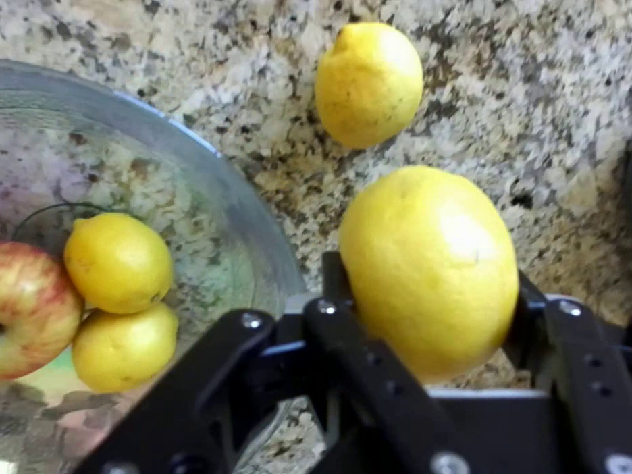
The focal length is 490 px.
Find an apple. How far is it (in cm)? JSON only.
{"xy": [2, 302], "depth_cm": 26.8}
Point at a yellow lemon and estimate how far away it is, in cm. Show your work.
Position in the image: (116, 250)
Edge pixels: (105, 213), (132, 312)
Size in pixels = √((132 - 105)² + (312 - 213)²) = 103 px
Physical size ≈ 6.1 cm
Depth = focal length × physical size / size in pixels = 490 × 6.1 / 103 = 29.0 cm
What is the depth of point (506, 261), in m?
0.138
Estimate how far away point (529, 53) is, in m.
0.332
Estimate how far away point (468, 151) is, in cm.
35.7
